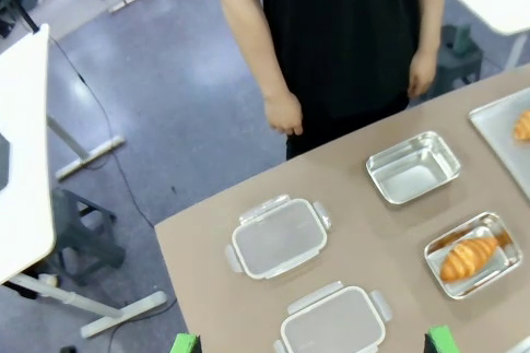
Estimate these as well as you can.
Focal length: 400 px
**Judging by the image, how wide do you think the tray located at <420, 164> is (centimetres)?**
12.1

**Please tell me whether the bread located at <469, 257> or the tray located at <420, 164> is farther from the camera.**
tray

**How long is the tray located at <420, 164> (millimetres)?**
186

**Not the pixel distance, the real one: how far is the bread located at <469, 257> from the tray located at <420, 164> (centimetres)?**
25.5

